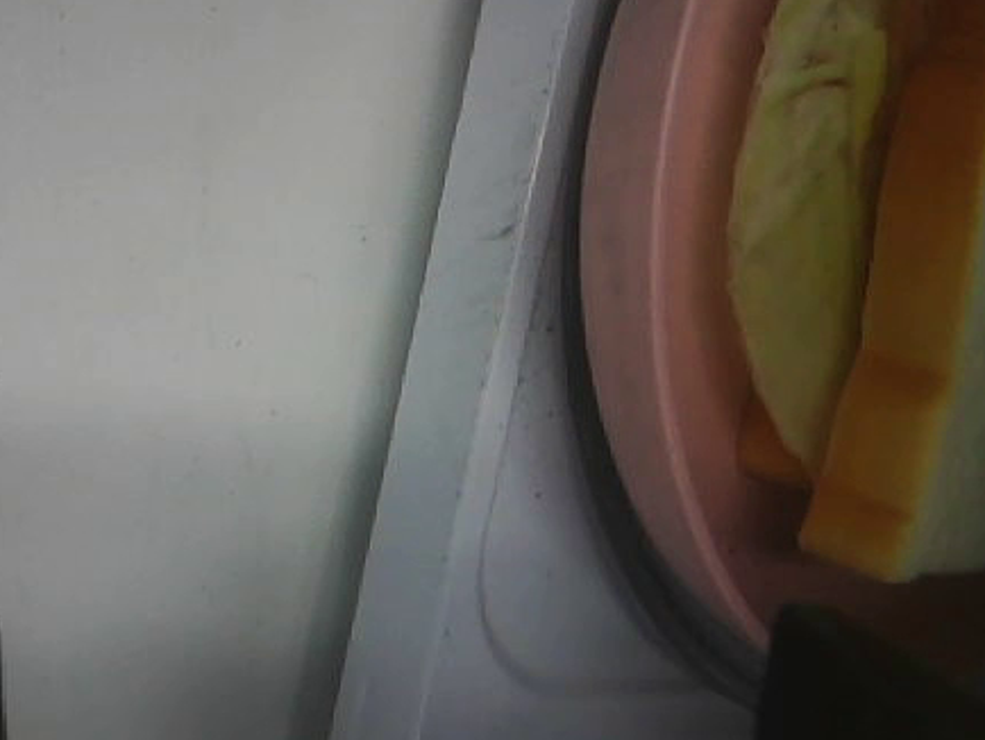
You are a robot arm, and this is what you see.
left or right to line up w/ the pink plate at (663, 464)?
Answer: right
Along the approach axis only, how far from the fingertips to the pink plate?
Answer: 71 millimeters
